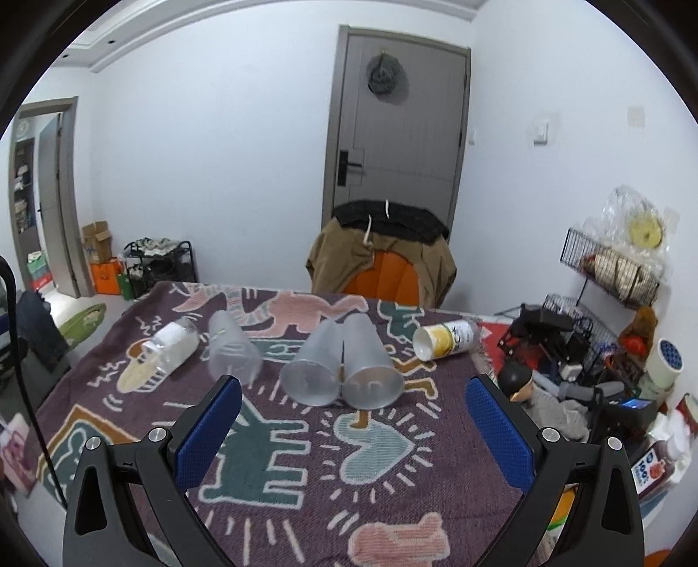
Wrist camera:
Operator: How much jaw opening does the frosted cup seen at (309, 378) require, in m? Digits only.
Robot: 0.073
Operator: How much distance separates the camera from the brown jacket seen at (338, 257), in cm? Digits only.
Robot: 110.8
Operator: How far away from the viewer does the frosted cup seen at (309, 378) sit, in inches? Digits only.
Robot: 13.9
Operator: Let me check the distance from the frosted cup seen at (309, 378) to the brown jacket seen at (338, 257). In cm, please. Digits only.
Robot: 80.8
